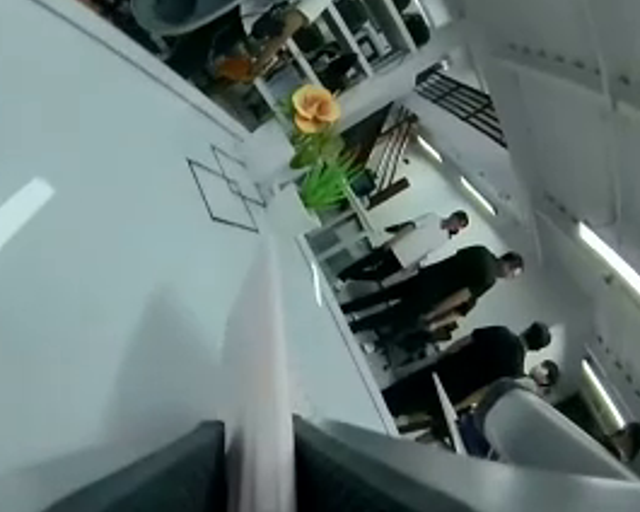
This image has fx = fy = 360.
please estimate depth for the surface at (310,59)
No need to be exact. Roughly 279 centimetres.
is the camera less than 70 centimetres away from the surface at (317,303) yes
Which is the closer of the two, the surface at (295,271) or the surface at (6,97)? The surface at (6,97) is closer to the camera.
